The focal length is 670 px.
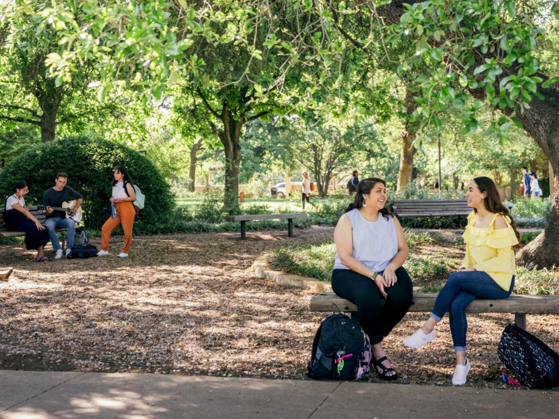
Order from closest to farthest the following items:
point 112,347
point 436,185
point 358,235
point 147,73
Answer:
point 358,235
point 112,347
point 147,73
point 436,185

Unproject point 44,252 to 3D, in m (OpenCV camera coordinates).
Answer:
(-3.88, 0.73, 11.94)

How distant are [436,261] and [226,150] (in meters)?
11.6

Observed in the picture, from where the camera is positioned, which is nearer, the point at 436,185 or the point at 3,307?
the point at 3,307

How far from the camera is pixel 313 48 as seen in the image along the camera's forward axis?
706 centimetres

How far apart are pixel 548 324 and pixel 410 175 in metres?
19.5

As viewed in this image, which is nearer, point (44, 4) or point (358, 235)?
point (358, 235)

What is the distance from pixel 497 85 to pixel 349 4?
3541mm

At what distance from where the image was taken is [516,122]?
172 inches

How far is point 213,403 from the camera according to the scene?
398 cm

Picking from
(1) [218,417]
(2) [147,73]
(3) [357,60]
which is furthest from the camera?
(3) [357,60]

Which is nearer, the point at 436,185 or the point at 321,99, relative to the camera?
the point at 321,99

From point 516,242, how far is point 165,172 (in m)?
27.6

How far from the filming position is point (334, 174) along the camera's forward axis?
46153mm

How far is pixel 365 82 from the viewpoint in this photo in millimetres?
11677

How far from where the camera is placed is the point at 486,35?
458cm

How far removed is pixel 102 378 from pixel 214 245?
340 inches

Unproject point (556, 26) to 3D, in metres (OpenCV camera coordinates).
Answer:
(5.16, -3.45, 12.02)

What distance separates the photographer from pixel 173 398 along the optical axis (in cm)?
409

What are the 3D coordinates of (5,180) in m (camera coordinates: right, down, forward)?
(-5.62, -0.61, 14.94)

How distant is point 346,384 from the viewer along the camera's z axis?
4.24m

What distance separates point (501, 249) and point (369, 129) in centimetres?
3373

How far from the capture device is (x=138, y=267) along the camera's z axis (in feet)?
33.5
